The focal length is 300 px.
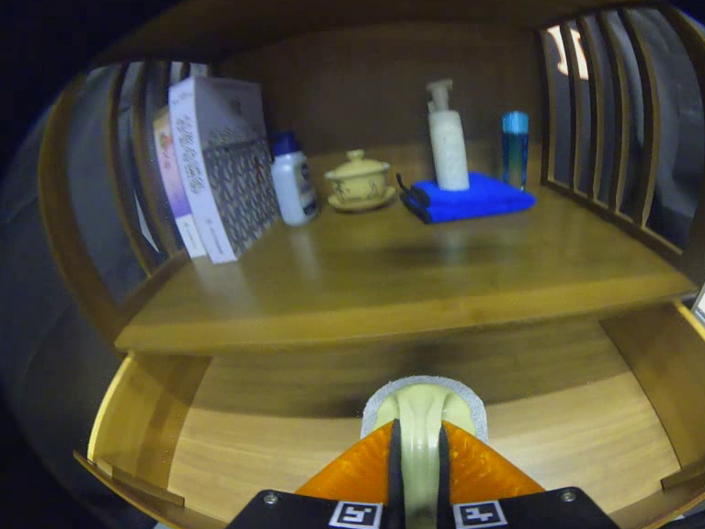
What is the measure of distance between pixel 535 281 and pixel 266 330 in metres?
0.19

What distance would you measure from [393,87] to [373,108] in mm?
50

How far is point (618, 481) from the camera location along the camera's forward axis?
0.09 meters

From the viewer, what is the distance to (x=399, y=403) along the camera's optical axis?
14.2 cm

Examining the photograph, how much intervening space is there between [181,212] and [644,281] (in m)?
0.49

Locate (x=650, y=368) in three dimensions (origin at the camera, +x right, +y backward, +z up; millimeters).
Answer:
(254, -148, -97)

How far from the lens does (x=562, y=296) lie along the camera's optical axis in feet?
0.51

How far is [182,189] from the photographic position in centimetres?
32.4

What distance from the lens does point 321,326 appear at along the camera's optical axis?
0.609 feet

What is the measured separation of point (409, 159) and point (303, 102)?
20.7cm

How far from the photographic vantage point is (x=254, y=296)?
240mm

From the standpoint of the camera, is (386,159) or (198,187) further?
(386,159)

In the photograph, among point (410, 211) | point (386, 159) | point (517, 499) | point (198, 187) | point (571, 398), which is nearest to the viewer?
point (517, 499)

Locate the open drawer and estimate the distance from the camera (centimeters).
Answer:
[557, 418], 16.8 centimeters

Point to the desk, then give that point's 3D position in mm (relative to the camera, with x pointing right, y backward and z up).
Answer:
(392,280), at (29, -219, -13)

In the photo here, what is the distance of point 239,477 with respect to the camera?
0.620ft

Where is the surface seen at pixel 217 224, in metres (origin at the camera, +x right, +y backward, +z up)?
(-0.149, -0.303, 0.052)

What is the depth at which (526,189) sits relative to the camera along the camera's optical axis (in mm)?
396

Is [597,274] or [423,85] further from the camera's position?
[423,85]
